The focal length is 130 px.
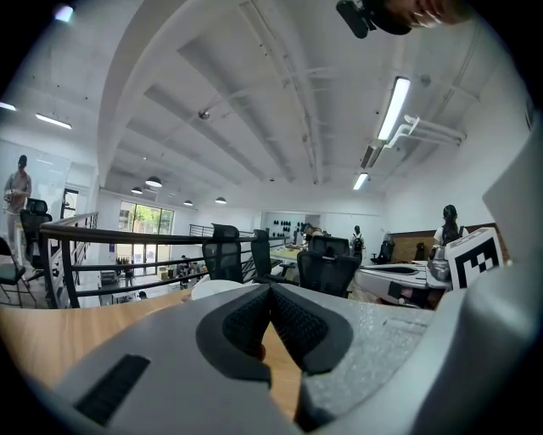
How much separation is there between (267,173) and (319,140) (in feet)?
10.067

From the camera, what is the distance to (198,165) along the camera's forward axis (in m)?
4.451

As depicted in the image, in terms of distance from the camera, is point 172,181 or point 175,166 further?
point 172,181

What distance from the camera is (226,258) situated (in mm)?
1163

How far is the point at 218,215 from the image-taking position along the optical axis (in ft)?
20.263

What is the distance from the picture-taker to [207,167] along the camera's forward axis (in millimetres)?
4572

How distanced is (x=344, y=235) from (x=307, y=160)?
126.50 inches

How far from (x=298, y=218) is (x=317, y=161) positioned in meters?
2.848

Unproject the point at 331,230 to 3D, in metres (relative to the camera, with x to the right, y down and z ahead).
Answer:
(2.457, 0.570, 4.877)

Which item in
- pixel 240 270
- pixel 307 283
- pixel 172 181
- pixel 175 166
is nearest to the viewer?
pixel 307 283

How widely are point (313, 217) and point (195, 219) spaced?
5.896 metres

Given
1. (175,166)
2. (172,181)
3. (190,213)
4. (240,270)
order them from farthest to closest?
(190,213)
(172,181)
(175,166)
(240,270)

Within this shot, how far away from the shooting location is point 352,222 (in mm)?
4597

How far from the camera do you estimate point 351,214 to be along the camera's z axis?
4.645m

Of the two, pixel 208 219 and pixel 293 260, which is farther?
pixel 208 219

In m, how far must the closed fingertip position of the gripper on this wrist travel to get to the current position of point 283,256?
2.122

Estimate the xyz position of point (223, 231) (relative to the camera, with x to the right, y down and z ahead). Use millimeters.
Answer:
(-452, 143, 1183)

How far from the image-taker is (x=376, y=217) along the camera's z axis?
4255mm

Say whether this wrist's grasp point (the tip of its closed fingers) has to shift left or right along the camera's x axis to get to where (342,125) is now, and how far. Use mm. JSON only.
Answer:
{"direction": "right", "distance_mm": 1534}

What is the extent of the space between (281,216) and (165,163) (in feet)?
18.178

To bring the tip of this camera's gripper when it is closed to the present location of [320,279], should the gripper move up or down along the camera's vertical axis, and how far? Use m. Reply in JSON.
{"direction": "down", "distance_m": 0.503}

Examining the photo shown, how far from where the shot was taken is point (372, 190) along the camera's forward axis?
4423mm

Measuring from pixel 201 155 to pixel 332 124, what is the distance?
13.969 feet

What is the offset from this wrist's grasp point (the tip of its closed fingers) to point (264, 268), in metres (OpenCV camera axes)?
(-0.092, 0.633, 1.525)

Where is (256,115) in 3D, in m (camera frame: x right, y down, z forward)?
(-0.315, -2.281, 2.452)

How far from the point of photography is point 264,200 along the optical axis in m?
5.891

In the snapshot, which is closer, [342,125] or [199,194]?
[342,125]
